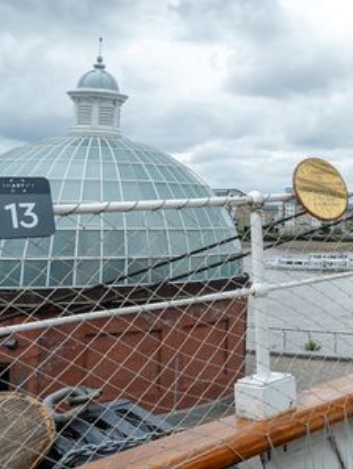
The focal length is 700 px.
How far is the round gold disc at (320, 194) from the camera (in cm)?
282.4
